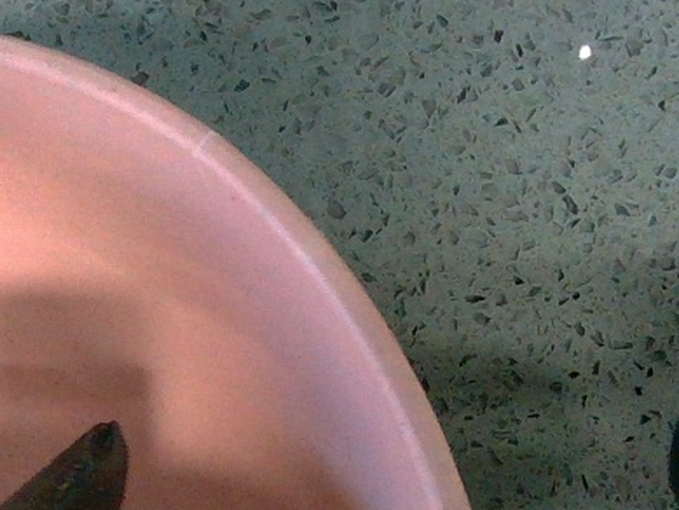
Q1. Give the depth of the spot at (37, 131) relative to the camera. (Unit: cm) Round it.
A1. 8cm

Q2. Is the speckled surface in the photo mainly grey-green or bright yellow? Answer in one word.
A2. Grey-green

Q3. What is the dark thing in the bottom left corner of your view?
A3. A dark, blunt-tipped object, possibly a gripper finger

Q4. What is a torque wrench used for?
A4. It tightens a bolt or nut to a chosen torque.

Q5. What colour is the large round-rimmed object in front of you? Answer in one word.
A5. Pink

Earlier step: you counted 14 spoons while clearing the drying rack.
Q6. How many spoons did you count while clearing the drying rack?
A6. 14 spoons

